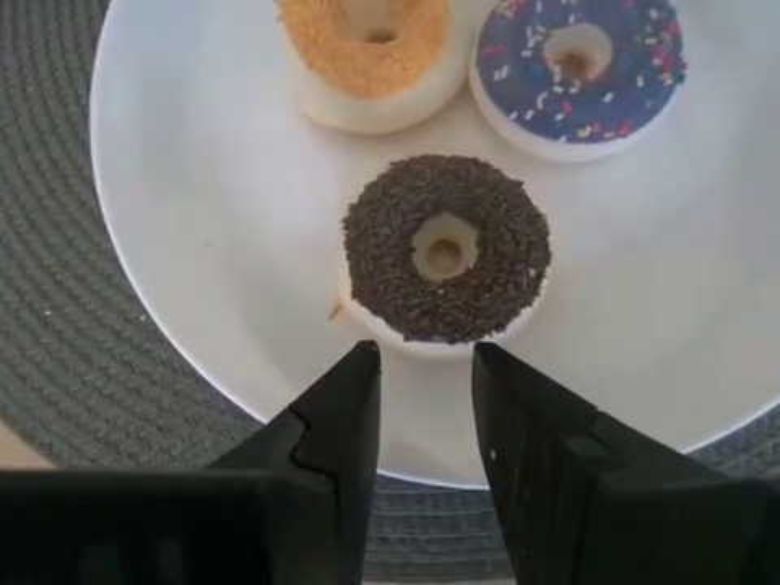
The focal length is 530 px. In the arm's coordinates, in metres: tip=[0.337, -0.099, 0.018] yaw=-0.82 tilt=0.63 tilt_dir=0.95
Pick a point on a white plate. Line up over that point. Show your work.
White plate: pixel (182, 194)
Going straight down, the gripper lands at: (431, 385)
Gap right in the image ≈ -0.067 m
Gap up in the image ≈ 0.051 m
Image right, in the arm's axes = (cos(yaw), sin(yaw)) = (cos(-0.82), sin(-0.82)) = (0.682, -0.731)
Image up, in the arm's axes = (-sin(yaw), cos(yaw)) = (0.731, 0.682)
Move = gap right * image right + gap up * image up = -0.067 * (0.682, -0.731) + 0.051 * (0.731, 0.682) = (-0.008, 0.084) m
Target = tip + move = (0.337, -0.099) + (-0.008, 0.084) = (0.329, -0.015) m
Distance to move = sqrt((-0.008)^2 + 0.084^2) = 0.084 m
Lined up before moving (within 0.02 m)? 0.084 >= 0.02, so no
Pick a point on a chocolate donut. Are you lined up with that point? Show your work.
Chocolate donut: pixel (446, 249)
Going straight down, the gripper lands at: (431, 385)
Gap right in the image ≈ 0.003 m
Gap up in the image ≈ 0.028 m
Image right, in the arm's axes = (cos(yaw), sin(yaw)) = (cos(-0.82), sin(-0.82)) = (0.682, -0.731)
Image up, in the arm's axes = (-sin(yaw), cos(yaw)) = (0.731, 0.682)
Move = gap right * image right + gap up * image up = 0.003 * (0.682, -0.731) + 0.028 * (0.731, 0.682) = (0.023, 0.017) m
Target = tip + move = (0.337, -0.099) + (0.023, 0.017) = (0.360, -0.082) m
Distance to move = sqrt(0.023^2 + 0.017^2) = 0.029 m
Lined up (within 0.02 m)? 0.029 >= 0.02, so no
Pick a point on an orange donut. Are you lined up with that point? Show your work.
Orange donut: pixel (376, 47)
Going straight down, the gripper lands at: (431, 385)
Gap right in the image ≈ -0.011 m
Gap up in the image ≈ 0.079 m
Image right, in the arm's axes = (cos(yaw), sin(yaw)) = (cos(-0.82), sin(-0.82)) = (0.682, -0.731)
Image up, in the arm's axes = (-sin(yaw), cos(yaw)) = (0.731, 0.682)
Move = gap right * image right + gap up * image up = -0.011 * (0.682, -0.731) + 0.079 * (0.731, 0.682) = (0.050, 0.062) m
Target = tip + move = (0.337, -0.099) + (0.050, 0.062) = (0.387, -0.037) m
Distance to move = sqrt(0.050^2 + 0.062^2) = 0.080 m
Lined up (within 0.02 m)? 0.080 >= 0.02, so no
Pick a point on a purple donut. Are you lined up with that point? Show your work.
Purple donut: pixel (577, 65)
Going straight down, the gripper lands at: (431, 385)
Gap right in the image ≈ 0.036 m
Gap up in the image ≈ 0.073 m
Image right, in the arm's axes = (cos(yaw), sin(yaw)) = (cos(-0.82), sin(-0.82)) = (0.682, -0.731)
Image up, in the arm's axes = (-sin(yaw), cos(yaw)) = (0.731, 0.682)
Move = gap right * image right + gap up * image up = 0.036 * (0.682, -0.731) + 0.073 * (0.731, 0.682) = (0.078, 0.023) m
Target = tip + move = (0.337, -0.099) + (0.078, 0.023) = (0.415, -0.076) m
Distance to move = sqrt(0.078^2 + 0.023^2) = 0.081 m
Lined up (within 0.02 m)? 0.081 >= 0.02, so no
